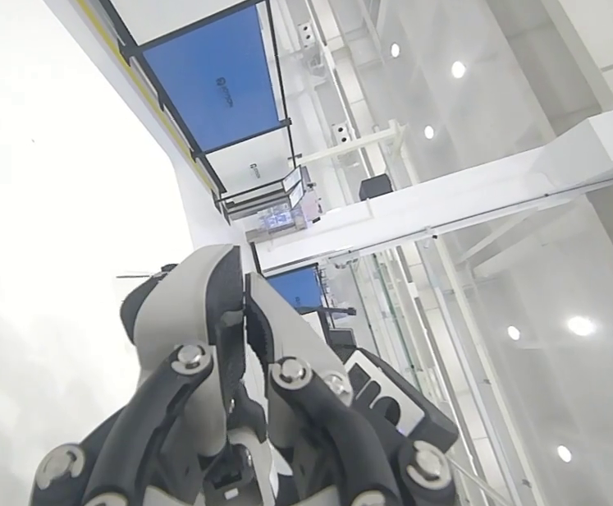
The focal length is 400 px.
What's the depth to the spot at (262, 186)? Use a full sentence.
The picture puts the spot at (262, 186) at a depth of 4.10 metres.
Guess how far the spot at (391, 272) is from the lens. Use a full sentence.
The range from the camera to the spot at (391, 272) is 5.65 metres.
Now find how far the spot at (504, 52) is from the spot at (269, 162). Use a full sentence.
The estimated distance from the spot at (504, 52) to the spot at (269, 162) is 2.45 metres.
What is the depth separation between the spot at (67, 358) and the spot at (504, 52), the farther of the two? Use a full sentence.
How much farther the spot at (504, 52) is than the spot at (67, 358) from the camera: 3.76 metres.
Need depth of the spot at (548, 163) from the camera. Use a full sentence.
The camera is separated from the spot at (548, 163) by 3.47 metres.
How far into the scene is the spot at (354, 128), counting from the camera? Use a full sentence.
From where the picture was taken, the spot at (354, 128) is about 5.79 metres away.
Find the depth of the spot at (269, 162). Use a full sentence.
Judging by eye, the spot at (269, 162) is 3.98 metres from the camera.
